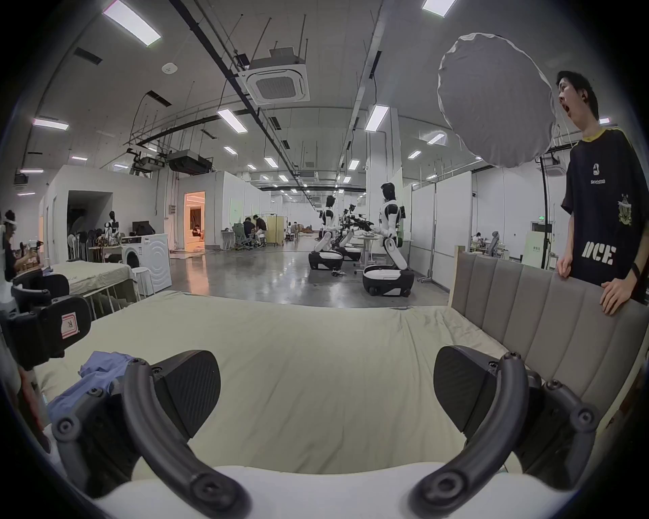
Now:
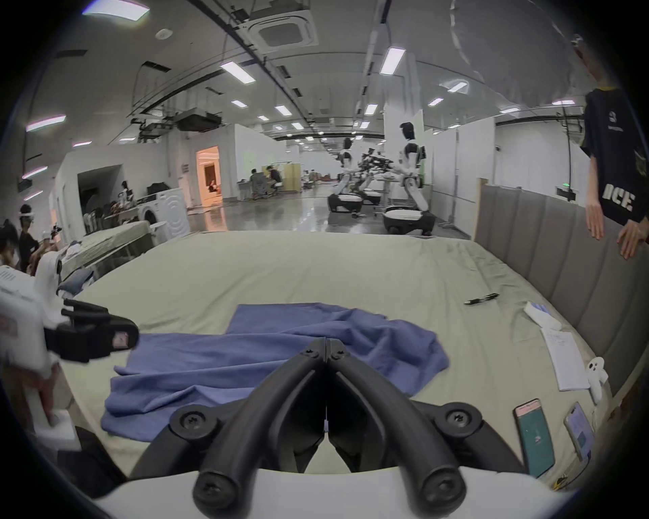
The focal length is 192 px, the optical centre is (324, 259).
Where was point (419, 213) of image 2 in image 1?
[398, 272]
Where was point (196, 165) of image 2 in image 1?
[183, 207]
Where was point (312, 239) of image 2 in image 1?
[294, 315]
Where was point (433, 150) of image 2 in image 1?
[412, 206]
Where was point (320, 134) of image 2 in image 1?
[305, 186]
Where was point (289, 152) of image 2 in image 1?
[274, 202]
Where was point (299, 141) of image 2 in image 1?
[284, 192]
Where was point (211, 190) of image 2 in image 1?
[195, 234]
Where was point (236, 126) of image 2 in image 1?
[225, 173]
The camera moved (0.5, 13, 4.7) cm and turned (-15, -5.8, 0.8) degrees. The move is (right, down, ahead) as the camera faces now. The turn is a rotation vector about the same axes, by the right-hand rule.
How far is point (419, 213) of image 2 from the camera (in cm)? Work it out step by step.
Match in image 1: (398, 272)
Lens distortion: too large to triangulate
Depth by eye ≈ 228.9 cm
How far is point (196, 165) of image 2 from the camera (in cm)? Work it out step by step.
Match in image 1: (183, 207)
Lens distortion: too large to triangulate
Depth by eye ≈ 608.2 cm
